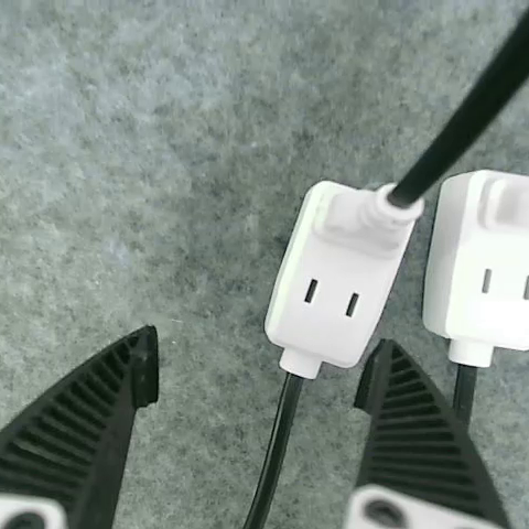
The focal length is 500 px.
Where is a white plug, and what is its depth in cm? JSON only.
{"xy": [484, 265], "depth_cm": 14.1}
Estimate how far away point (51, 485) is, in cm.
8.2
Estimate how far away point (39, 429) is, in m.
0.091
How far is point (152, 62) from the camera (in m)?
0.158
